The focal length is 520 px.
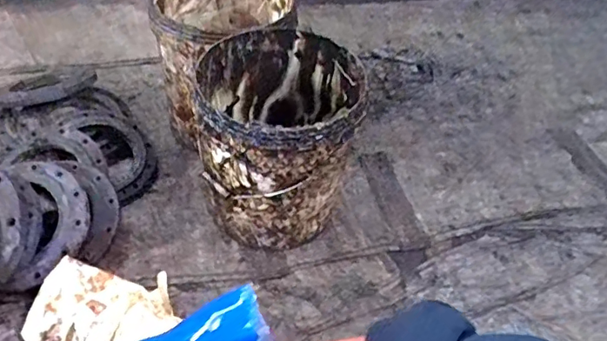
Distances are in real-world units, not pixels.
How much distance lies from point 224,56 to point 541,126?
754 millimetres

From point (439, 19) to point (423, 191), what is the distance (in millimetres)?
668

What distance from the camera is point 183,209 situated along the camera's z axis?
1.064m

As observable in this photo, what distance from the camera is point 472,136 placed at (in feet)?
3.923

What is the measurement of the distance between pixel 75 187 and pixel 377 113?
70.9 centimetres

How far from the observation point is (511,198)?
109.4 cm

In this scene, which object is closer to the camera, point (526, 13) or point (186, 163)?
point (186, 163)

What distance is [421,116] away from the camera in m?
1.250

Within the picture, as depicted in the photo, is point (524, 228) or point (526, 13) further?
point (526, 13)

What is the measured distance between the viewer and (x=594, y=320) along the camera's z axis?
958mm

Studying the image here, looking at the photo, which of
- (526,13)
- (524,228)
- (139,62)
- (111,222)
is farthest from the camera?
(526,13)

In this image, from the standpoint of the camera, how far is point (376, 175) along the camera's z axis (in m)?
1.126

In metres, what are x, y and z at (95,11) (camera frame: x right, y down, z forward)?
(-0.632, -0.482, 1.593)

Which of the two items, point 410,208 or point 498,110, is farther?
point 498,110

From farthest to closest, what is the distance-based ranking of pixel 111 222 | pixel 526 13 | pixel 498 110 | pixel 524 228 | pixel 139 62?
pixel 526 13 → pixel 139 62 → pixel 498 110 → pixel 524 228 → pixel 111 222

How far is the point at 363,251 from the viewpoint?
1.009 m

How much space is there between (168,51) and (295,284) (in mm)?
523

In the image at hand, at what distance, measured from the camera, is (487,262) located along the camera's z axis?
99.8cm

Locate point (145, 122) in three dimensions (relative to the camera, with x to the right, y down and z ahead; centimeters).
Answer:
(-38.1, -11.6, 126.6)

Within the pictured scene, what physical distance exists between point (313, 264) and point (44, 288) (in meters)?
0.459

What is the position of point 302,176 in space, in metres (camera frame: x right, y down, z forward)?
(-0.002, 0.009, 0.873)

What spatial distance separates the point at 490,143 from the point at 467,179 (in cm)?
11.6

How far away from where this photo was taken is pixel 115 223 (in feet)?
3.123
